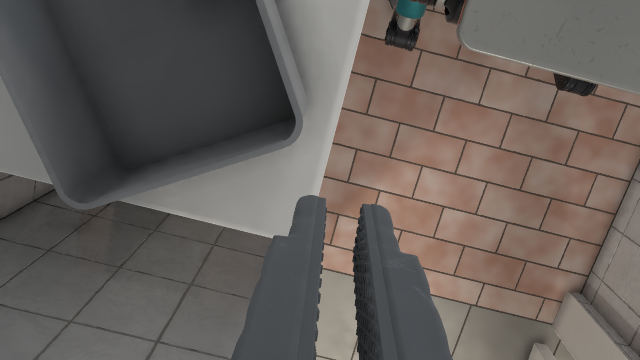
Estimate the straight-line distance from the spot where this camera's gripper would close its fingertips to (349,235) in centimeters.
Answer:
131.1

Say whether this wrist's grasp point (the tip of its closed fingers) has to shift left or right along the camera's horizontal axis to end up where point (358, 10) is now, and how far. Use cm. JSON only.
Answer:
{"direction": "right", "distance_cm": 3.0}

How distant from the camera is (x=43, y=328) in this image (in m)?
0.82

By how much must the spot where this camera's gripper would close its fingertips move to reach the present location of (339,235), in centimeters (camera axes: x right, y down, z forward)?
(4.9, 14.4, 130.2)

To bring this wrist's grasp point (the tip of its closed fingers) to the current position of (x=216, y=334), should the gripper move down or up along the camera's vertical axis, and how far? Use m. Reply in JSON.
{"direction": "down", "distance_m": 0.256}

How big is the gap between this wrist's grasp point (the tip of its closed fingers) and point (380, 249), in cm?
4.9

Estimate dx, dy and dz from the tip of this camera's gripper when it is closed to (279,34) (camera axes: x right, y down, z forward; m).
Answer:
(-0.044, -0.150, 0.254)

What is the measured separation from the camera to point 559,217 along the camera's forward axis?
1.47 m

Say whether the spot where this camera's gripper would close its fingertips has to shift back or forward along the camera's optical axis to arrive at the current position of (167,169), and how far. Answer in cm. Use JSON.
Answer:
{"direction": "forward", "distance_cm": 27.7}

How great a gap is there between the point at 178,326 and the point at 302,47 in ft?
1.97

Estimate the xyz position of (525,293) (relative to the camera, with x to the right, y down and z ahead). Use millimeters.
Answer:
(617, 341, 1541)

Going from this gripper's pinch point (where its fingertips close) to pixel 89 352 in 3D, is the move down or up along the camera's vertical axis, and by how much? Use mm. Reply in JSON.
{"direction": "down", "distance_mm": 248}

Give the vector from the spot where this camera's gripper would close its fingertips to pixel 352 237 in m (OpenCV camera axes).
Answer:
(0.088, 0.150, 1.302)

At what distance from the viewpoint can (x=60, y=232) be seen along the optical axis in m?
1.12

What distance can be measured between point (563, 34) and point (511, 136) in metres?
0.72

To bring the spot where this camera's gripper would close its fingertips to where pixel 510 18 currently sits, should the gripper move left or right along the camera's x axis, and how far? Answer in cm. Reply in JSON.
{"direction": "right", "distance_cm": 25.6}

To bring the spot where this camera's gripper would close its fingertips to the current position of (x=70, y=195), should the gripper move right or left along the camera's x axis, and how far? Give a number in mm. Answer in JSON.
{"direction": "left", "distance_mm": 228}

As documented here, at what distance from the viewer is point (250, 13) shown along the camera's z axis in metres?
0.51

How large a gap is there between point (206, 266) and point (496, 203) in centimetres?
83.2

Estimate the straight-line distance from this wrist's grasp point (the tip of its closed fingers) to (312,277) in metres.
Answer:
0.07
